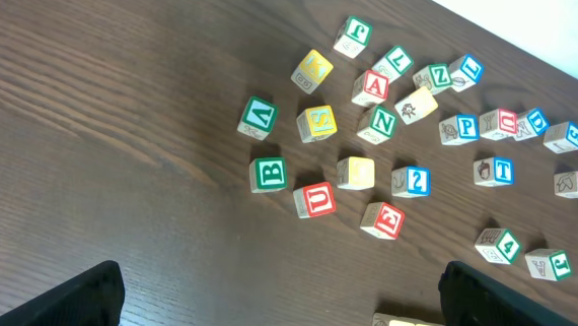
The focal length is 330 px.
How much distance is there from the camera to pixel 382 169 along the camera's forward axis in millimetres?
392

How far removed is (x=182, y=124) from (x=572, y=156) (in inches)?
21.76

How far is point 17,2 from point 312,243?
1.233ft

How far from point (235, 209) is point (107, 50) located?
20.5 centimetres

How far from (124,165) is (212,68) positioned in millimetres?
135

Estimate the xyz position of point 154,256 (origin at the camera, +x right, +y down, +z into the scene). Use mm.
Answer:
(-125, 87, 301)

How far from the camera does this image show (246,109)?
0.325m

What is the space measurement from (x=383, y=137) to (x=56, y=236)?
1.100 feet

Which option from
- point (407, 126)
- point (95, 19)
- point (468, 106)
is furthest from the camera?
point (468, 106)

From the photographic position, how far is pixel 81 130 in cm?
30.2

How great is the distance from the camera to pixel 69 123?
0.986 feet

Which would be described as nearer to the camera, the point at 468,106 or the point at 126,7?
the point at 126,7

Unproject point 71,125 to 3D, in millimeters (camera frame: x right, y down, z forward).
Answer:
(-204, -35, 300)

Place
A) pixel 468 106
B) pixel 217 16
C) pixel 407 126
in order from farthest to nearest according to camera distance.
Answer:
1. pixel 468 106
2. pixel 407 126
3. pixel 217 16

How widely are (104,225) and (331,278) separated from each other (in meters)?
0.228

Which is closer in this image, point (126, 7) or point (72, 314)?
point (72, 314)

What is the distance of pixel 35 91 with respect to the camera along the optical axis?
297 mm

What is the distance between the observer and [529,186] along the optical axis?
457 millimetres

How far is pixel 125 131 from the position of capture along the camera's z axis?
314mm

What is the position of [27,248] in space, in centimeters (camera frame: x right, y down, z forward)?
(-22.3, 7.3, 27.2)

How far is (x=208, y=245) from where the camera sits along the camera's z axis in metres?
0.317

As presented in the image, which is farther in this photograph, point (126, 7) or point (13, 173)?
point (126, 7)

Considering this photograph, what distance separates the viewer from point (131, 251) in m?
0.296
